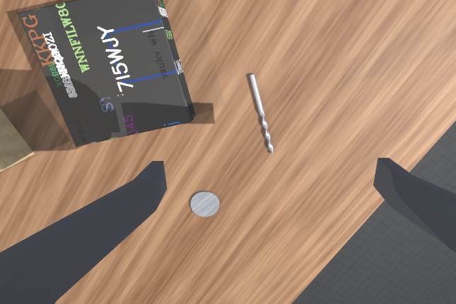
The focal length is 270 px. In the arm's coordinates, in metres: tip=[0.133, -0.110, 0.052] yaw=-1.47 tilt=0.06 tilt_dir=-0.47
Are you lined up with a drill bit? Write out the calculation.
Drill bit: pixel (260, 110)
Where the gripper would land: (258, 121)
Offset right in the picture ~ 0.002 m
Offset up in the picture ~ 0.010 m
Picture right, in the arm's axes = (cos(yaw), sin(yaw)) = (cos(-1.47), sin(-1.47)) = (0.101, -0.995)
Picture up, in the arm's axes = (-sin(yaw), cos(yaw)) = (0.995, 0.101)
Move = offset right * picture right + offset up * picture up = 0.002 * (0.101, -0.995) + 0.010 * (0.995, 0.101) = (0.010, -0.001) m
New position = tip + move = (0.133, -0.110) + (0.010, -0.001) = (0.143, -0.111) m
Distance to move = sqrt(0.010**2 + (-0.001)**2) = 0.010 m
Lined up (within 0.02 m)? 0.010 < 0.02, so yes
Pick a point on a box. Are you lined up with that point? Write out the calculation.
Box: pixel (111, 63)
Where the gripper would land: (258, 121)
Offset right in the picture ~ -0.097 m
Offset up in the picture ~ 0.047 m
Picture right, in the arm's axes = (cos(yaw), sin(yaw)) = (cos(-1.47), sin(-1.47)) = (0.101, -0.995)
Picture up, in the arm's axes = (-sin(yaw), cos(yaw)) = (0.995, 0.101)
Move = offset right * picture right + offset up * picture up = -0.097 * (0.101, -0.995) + 0.047 * (0.995, 0.101) = (0.037, 0.101) m
New position = tip + move = (0.133, -0.110) + (0.037, 0.101) = (0.170, -0.009) m
Distance to move = sqrt(0.037**2 + 0.101**2) = 0.108 m
Lined up (within 0.02 m)? 0.108 >= 0.02, so no
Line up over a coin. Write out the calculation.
Coin: pixel (205, 203)
Where the gripper would land: (258, 121)
Offset right in the picture ~ -0.045 m
Offset up in the picture ~ -0.071 m
Picture right, in the arm's axes = (cos(yaw), sin(yaw)) = (cos(-1.47), sin(-1.47)) = (0.101, -0.995)
Picture up, in the arm's axes = (-sin(yaw), cos(yaw)) = (0.995, 0.101)
Move = offset right * picture right + offset up * picture up = -0.045 * (0.101, -0.995) + (-0.071) * (0.995, 0.101) = (-0.075, 0.038) m
New position = tip + move = (0.133, -0.110) + (-0.075, 0.038) = (0.058, -0.072) m
Distance to move = sqrt((-0.075)**2 + 0.038**2) = 0.084 m
Lined up to begin with (within 0.02 m)? 0.084 >= 0.02, so no
